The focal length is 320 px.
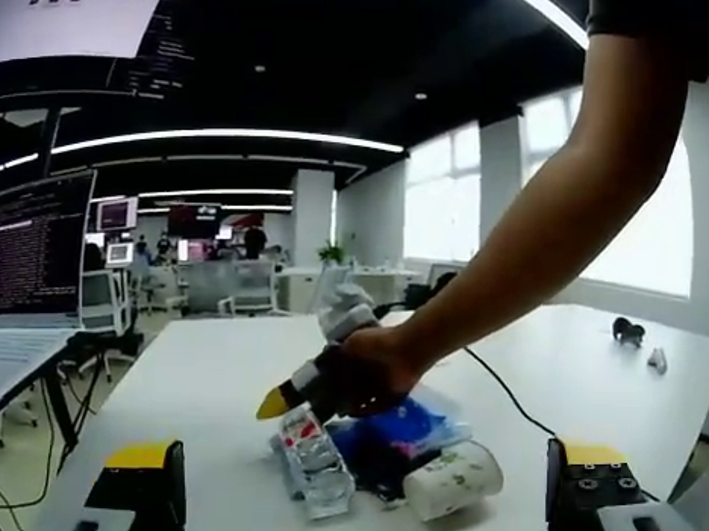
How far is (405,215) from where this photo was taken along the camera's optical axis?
5028 mm

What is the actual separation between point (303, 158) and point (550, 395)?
5707mm

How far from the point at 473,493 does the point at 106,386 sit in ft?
9.027

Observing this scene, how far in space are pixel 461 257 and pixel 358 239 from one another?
2.931 meters

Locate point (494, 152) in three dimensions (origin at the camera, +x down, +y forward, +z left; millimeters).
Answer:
(-1311, 3192, -1537)

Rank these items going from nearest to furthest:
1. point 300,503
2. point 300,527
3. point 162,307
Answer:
point 300,527 → point 300,503 → point 162,307

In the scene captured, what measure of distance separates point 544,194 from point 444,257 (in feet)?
13.108

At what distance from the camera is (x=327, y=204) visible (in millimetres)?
6163

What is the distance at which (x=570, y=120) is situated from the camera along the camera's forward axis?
2293mm

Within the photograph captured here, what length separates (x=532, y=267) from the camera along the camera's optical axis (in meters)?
0.252

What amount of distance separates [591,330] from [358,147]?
192.21 inches

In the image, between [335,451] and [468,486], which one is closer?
[468,486]

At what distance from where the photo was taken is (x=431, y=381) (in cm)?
59.7

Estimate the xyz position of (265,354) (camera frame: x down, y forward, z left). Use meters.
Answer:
(0.213, 0.737, 0.216)

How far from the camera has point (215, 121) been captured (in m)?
3.793

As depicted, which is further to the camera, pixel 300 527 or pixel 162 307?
pixel 162 307

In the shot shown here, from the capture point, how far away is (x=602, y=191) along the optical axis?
21.0cm

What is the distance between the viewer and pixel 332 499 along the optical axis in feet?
0.835

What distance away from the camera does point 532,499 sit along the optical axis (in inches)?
9.43

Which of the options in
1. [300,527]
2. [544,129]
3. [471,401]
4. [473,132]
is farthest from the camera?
[473,132]

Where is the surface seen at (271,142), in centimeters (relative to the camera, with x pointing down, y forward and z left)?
(-208.9, 499.9, 136.6)

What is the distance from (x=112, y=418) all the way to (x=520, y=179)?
3.431 meters

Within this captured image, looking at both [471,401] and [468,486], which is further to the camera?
[471,401]
